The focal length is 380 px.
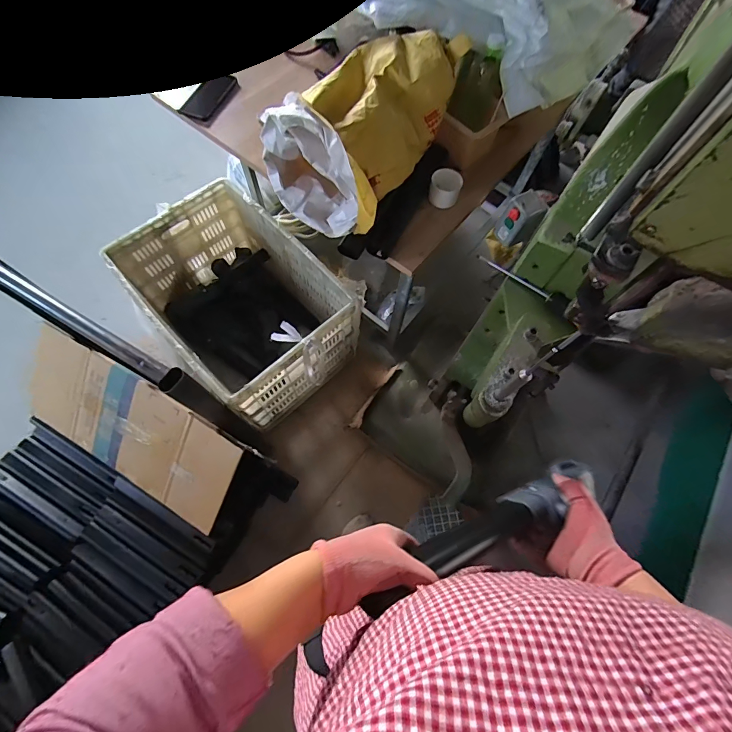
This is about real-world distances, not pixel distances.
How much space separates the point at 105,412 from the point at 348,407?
0.766m

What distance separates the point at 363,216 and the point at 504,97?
1.289ft

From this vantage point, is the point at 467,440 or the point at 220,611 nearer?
the point at 220,611

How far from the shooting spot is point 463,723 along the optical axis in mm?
154

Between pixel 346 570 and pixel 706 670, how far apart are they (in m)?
0.228

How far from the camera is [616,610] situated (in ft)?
0.718

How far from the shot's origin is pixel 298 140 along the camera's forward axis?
614mm

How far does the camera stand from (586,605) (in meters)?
0.220

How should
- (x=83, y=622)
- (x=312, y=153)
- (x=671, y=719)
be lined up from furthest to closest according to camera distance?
(x=83, y=622), (x=312, y=153), (x=671, y=719)

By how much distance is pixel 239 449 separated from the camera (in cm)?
83.7

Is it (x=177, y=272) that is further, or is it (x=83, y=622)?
(x=177, y=272)

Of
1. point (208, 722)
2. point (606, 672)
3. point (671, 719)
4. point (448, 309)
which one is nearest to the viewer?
point (671, 719)

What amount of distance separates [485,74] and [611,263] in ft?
2.368

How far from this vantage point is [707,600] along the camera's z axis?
26.53 inches

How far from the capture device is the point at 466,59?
77.5 centimetres

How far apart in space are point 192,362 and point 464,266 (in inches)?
34.67

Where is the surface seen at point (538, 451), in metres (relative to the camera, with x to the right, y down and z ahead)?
(0.576, 0.286, 1.249)

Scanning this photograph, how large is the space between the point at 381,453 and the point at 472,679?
1.159m

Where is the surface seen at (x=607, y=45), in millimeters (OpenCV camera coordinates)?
(528, -702, 821)

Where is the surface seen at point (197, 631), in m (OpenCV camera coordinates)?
(-0.115, 0.181, 0.256)

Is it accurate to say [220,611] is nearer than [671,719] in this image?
No

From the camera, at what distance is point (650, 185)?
205 millimetres

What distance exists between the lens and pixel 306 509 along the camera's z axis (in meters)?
1.274
